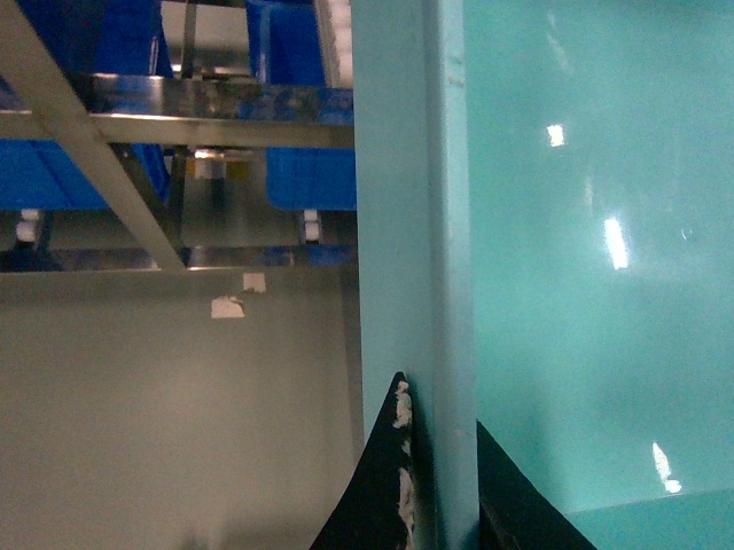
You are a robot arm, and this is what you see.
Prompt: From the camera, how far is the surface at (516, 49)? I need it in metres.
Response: 0.180

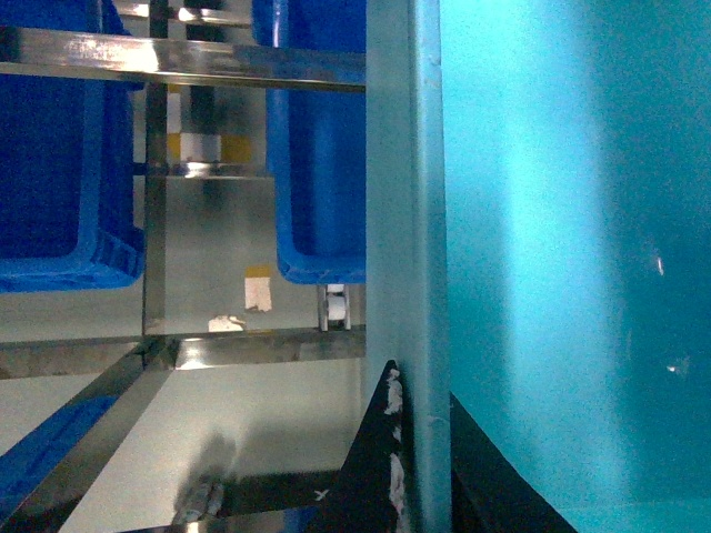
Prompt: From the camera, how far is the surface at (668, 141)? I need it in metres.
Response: 0.195

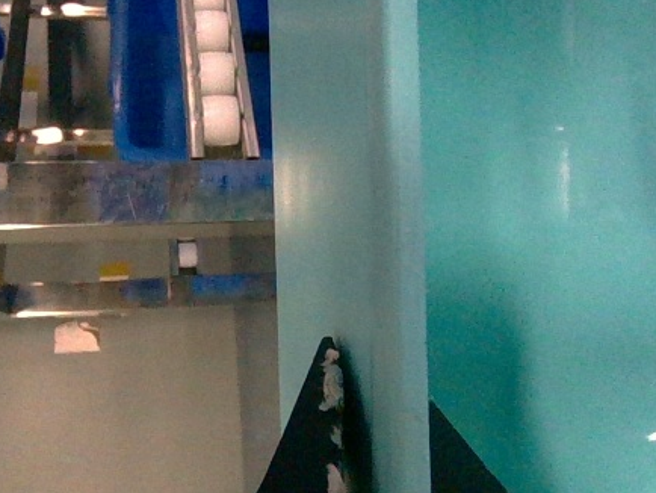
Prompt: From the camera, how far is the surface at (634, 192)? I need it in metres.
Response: 0.193

